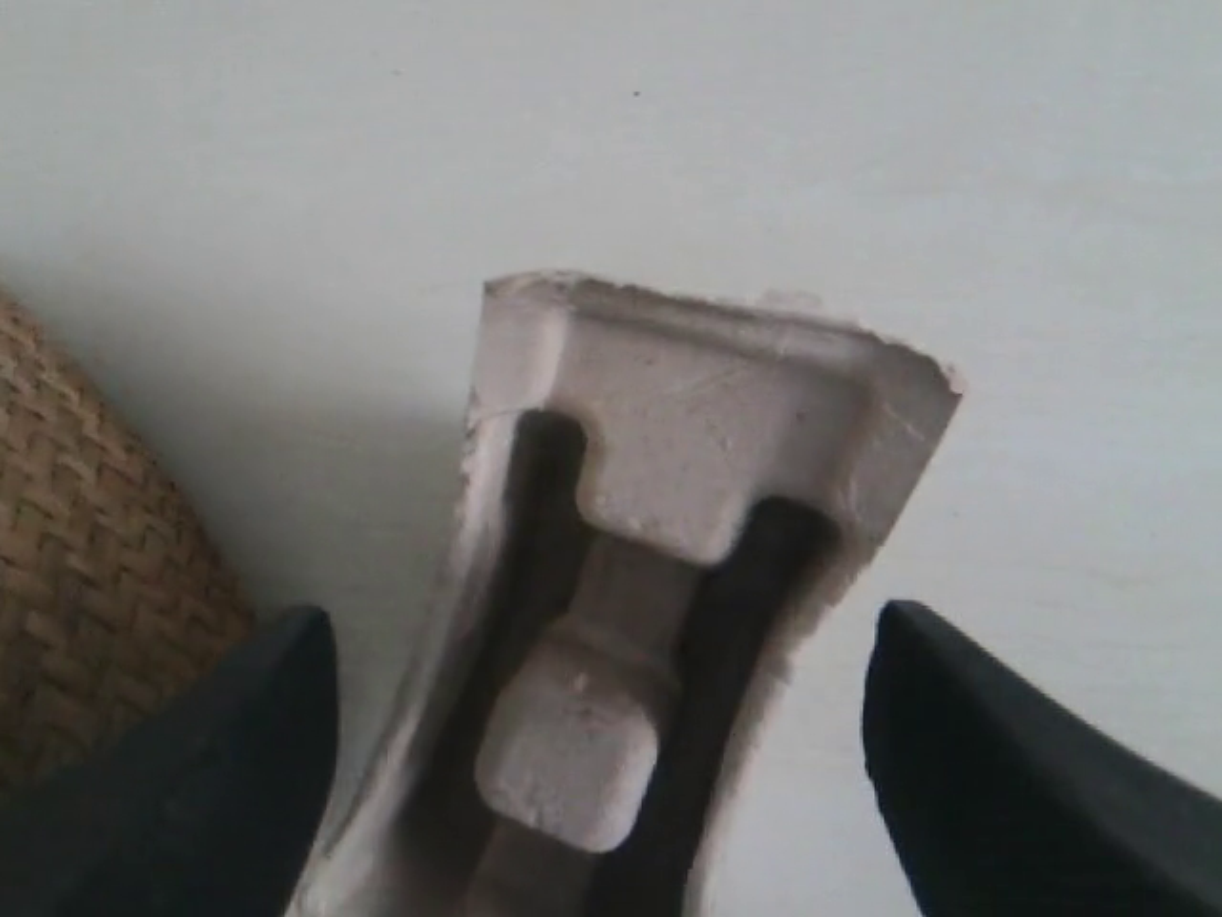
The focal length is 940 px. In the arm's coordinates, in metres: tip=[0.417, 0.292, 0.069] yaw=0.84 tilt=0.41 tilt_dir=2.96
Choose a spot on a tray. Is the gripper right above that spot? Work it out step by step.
Tray: at (667, 575)
Spot straight below the gripper: (639, 624)
Error right in the image ≈ 0.005 m
Error up in the image ≈ 0.008 m
Image right, in the arm's axes = (cos(yaw), sin(yaw)) = (cos(0.84), sin(0.84)) = (0.667, 0.745)
Image up, in the arm's axes = (-sin(yaw), cos(yaw)) = (-0.745, 0.667)
Move = error right × image right + error up × image up = 0.005 × (0.667, 0.745) + 0.008 × (-0.745, 0.667) = (-0.003, 0.009) m
Goal = tip + move = (0.417, 0.292) + (-0.003, 0.009) = (0.414, 0.301) m
Distance to move = √((-0.003)² + 0.009²) = 0.009 m
Lined up (within 0.02 m)? 0.009 < 0.02, so yes
